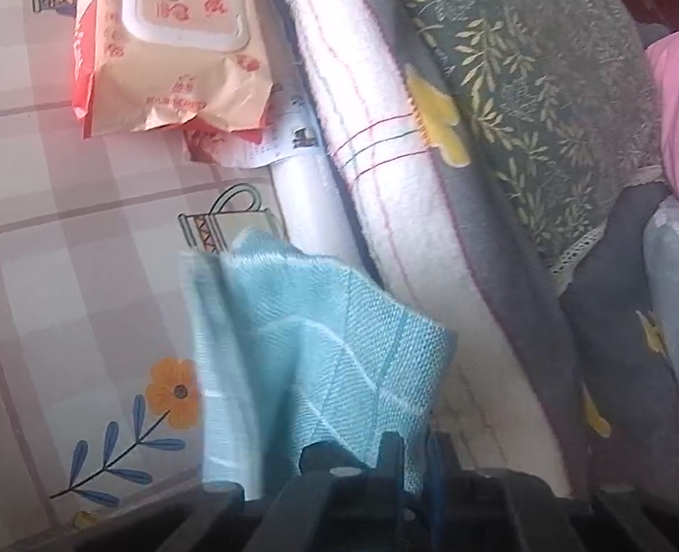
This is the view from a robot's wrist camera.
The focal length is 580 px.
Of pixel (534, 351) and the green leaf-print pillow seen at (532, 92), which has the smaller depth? Pixel (534, 351) is closer.
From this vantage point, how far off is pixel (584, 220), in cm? Its depth is about 44.3cm.
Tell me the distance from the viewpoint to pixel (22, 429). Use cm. Maybe 22.9cm.
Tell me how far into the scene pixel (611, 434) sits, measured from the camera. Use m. Approximately 0.394m.
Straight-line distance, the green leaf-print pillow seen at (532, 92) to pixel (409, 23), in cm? Best guess: 10.9cm.
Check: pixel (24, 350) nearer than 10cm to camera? No
